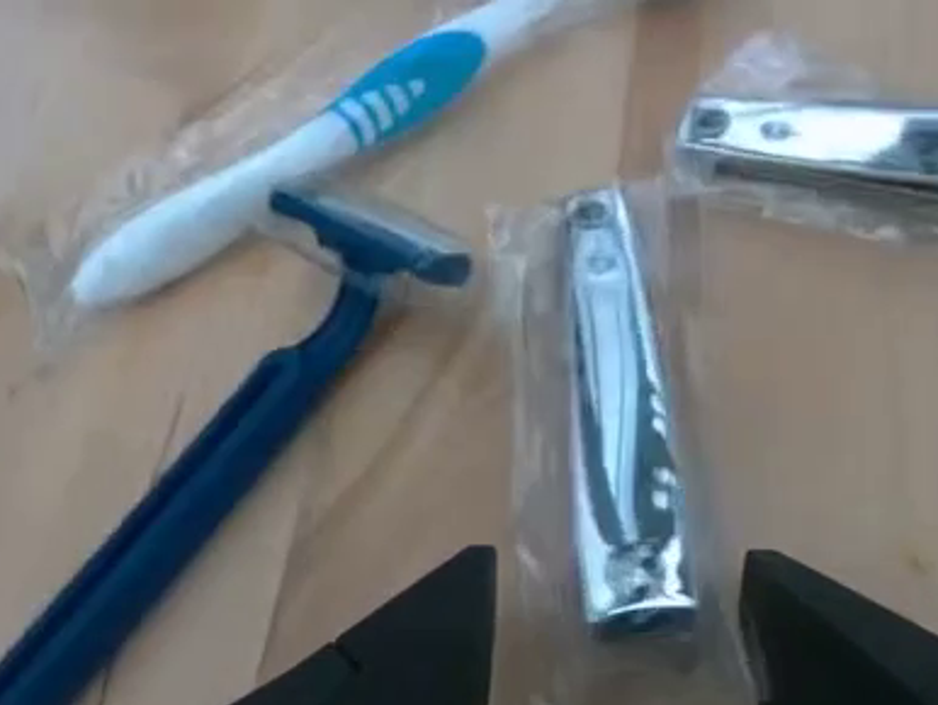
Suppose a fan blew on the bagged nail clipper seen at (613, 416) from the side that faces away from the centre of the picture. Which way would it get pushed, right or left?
left
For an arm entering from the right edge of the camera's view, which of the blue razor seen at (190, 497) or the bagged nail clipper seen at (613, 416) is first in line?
the bagged nail clipper
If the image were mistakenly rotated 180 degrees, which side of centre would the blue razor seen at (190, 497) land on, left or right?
right
